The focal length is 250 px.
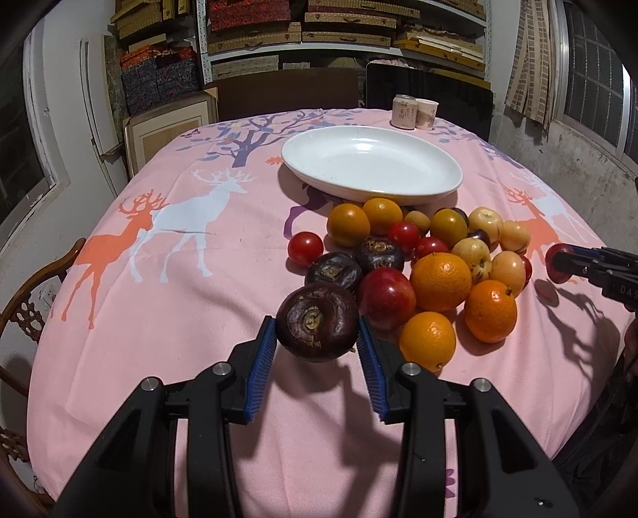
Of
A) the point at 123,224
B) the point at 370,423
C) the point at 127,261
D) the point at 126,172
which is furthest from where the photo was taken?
the point at 126,172

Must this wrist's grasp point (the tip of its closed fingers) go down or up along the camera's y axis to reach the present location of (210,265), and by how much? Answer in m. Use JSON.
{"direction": "up", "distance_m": 0.032}

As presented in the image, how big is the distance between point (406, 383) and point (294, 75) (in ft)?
4.985

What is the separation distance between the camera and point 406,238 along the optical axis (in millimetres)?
200

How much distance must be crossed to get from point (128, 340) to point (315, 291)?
15.7cm

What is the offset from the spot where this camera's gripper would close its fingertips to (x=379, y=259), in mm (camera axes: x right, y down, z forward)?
(48, -37, 50)

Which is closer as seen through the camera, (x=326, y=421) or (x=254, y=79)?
(x=326, y=421)

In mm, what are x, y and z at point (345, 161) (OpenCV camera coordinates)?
(44, -151, 344)

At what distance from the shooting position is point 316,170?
1.049ft

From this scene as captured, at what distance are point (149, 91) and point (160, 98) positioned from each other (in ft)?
0.371

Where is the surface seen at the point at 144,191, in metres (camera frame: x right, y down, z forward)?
(-0.271, -0.113, 0.307)

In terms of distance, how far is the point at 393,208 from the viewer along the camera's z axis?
219 mm

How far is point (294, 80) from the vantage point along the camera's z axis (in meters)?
1.118

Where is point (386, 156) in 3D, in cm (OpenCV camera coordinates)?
(11.7, -17.5, 36.7)

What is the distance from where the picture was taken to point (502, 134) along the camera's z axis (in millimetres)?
1225

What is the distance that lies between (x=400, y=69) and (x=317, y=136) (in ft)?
3.989

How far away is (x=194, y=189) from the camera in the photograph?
0.296m

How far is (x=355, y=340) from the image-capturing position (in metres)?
0.109

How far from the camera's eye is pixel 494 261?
168mm

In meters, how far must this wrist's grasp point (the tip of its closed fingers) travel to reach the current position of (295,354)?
0.026

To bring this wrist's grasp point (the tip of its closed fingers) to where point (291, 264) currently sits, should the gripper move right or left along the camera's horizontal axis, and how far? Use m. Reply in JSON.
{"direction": "left", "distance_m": 0.021}

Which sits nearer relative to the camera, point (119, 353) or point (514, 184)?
point (119, 353)

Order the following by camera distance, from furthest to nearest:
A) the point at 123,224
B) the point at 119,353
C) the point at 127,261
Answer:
the point at 123,224 > the point at 127,261 > the point at 119,353

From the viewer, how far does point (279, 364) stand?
140 millimetres

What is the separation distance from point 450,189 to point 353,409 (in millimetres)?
241

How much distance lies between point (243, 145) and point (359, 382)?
46.7 centimetres

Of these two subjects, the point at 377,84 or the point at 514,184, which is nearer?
the point at 514,184
